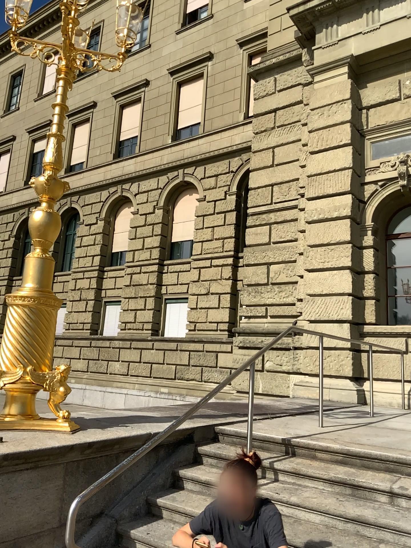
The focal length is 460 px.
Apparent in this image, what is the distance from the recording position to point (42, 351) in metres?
3.48

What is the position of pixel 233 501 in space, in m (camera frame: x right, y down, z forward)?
(0.14, 1.17, 2.29)

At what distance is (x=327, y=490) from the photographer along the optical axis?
127 inches

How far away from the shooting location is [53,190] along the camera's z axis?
366 centimetres

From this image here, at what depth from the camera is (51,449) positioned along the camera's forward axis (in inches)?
116

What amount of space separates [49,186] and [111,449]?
6.93ft

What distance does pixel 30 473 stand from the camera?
2846mm

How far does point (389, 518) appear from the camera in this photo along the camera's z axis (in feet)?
9.37

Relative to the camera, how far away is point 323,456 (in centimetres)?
371

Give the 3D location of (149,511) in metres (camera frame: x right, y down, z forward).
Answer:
(-0.42, 1.85, 3.46)

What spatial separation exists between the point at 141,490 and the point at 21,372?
1275 mm

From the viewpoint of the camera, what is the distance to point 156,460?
12.5 feet

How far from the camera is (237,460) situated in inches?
89.5

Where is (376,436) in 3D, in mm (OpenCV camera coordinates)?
(1546, 1514, 4098)
